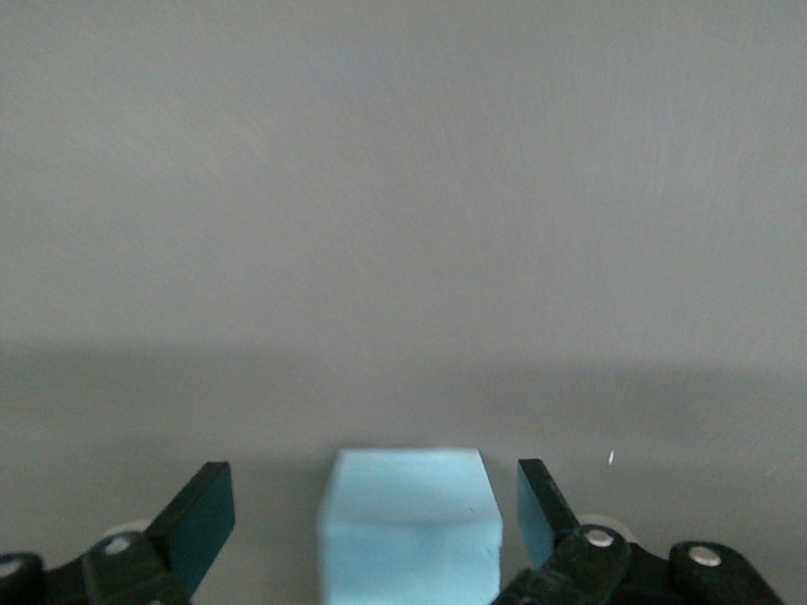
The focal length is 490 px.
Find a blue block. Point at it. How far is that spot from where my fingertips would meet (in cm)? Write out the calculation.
Where the fingertips would meet: at (376, 492), depth: about 16.4 cm
Blue block: at (411, 523), depth: about 16.7 cm
Forward = object depth - fingertip depth = 16.7 - 16.4 = 0.3 cm
Right of the fingertips: about 1.2 cm
Down from the fingertips: about 1.2 cm
Straight-line distance = sqrt(forward^2 + right^2 + down^2) = sqrt(0.3^2 + 1.2^2 + 1.2^2) = 1.7 cm
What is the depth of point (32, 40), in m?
0.205
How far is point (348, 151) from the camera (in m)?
0.210
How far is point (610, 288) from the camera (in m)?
0.216
